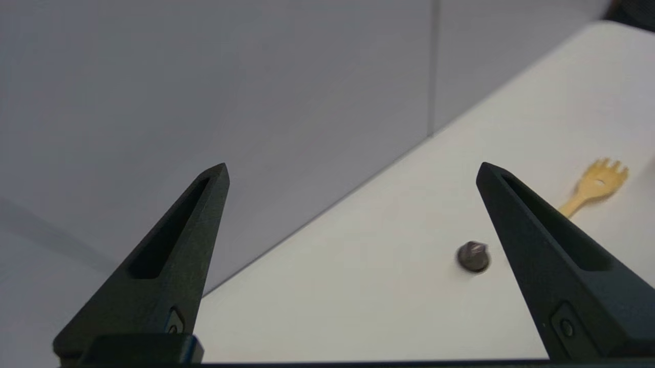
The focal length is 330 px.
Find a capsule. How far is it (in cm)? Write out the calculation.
Pixel: (473, 255)
Opposite edges: (473, 240), (473, 272)
Apparent size = 272 - 240 = 32 px
Real size ~ 3.4 cm
Depth = focal length * real size / apparent size = 330 * 3.4 / 32 = 35.1 cm
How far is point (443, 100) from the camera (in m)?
0.47
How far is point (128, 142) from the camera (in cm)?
26.8
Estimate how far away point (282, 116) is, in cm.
33.4
